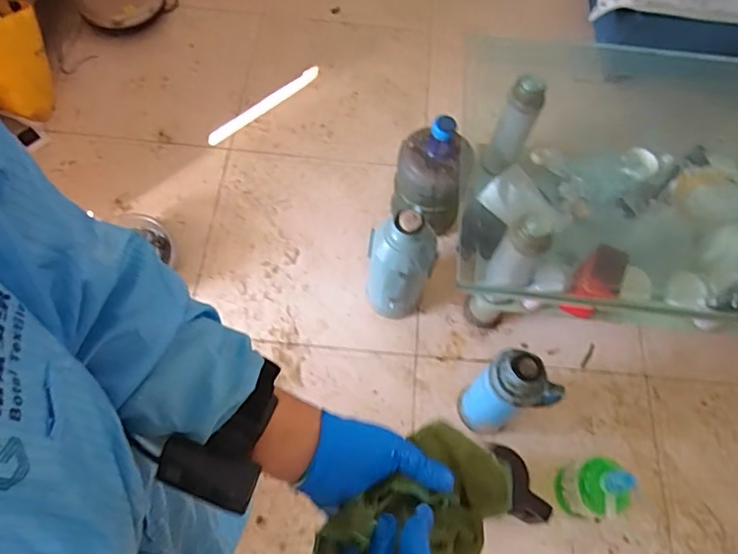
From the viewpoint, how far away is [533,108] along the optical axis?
132.3 cm

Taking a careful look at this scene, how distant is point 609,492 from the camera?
1.121 m

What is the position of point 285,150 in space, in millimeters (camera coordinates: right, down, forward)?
(-272, -411, 1756)

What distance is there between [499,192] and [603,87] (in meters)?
0.475

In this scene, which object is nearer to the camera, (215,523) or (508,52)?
(215,523)

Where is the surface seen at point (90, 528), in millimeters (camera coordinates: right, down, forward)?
(-124, 112, 241)

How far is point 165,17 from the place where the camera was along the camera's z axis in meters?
2.129

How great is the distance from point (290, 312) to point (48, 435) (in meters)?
1.308

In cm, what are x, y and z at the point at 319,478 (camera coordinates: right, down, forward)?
(-3.9, 16.0, 43.2)

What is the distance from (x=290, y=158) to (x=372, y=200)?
1.027ft

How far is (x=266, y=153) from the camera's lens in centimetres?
174.8

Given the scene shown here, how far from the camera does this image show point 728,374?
5.021ft

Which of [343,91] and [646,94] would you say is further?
[343,91]

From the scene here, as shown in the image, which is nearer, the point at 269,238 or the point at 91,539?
the point at 91,539

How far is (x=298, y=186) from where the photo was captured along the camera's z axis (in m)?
1.719

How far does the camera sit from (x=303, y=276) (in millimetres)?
1567

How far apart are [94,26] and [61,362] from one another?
2.216m

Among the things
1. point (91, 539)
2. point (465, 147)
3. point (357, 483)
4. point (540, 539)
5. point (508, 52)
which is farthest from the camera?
point (508, 52)

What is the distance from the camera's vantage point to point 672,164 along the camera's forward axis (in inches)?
61.75

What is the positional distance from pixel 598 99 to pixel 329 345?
3.417 feet

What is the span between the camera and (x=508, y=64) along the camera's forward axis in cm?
164.4

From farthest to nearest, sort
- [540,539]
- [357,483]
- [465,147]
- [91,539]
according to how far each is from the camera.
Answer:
[465,147], [540,539], [357,483], [91,539]

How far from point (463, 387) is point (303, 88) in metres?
1.176
